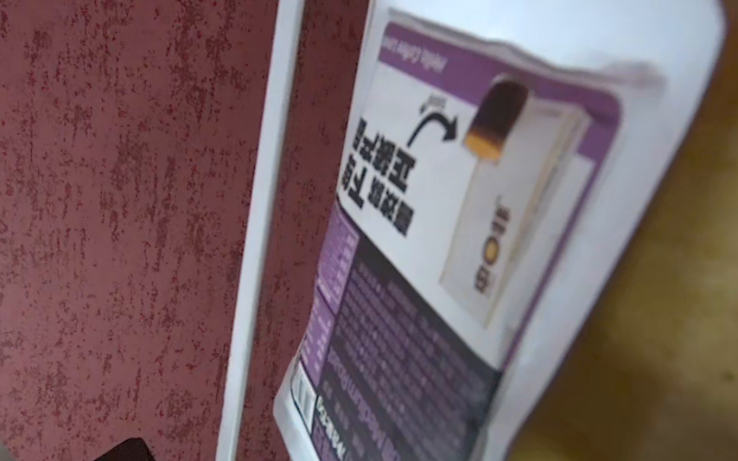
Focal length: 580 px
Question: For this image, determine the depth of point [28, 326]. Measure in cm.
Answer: ~59.4 cm

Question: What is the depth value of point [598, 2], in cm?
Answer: ~8.2 cm

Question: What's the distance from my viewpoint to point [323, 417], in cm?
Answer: ~13.7 cm

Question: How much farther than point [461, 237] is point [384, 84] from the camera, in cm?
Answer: ~3.5 cm

